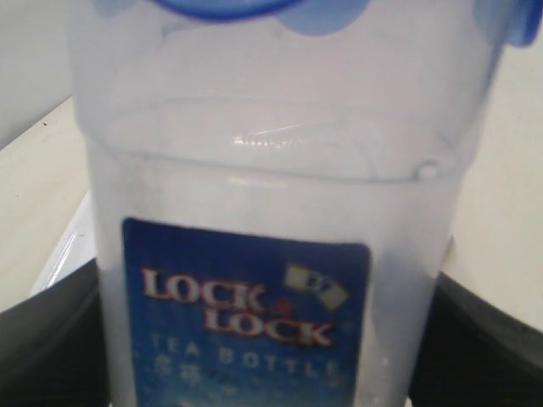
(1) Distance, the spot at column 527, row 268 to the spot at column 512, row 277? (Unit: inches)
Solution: Approximately 0.4 in.
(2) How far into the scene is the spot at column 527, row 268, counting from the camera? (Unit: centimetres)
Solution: 22.5 cm from the camera.
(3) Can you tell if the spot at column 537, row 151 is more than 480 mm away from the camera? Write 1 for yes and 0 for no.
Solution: 0
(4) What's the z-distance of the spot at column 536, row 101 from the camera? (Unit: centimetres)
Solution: Somewhere near 36.7 cm.
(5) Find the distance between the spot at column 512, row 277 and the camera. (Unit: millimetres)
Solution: The depth is 222 mm.
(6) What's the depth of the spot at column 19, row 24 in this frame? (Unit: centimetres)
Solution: 58.1 cm, roughly.
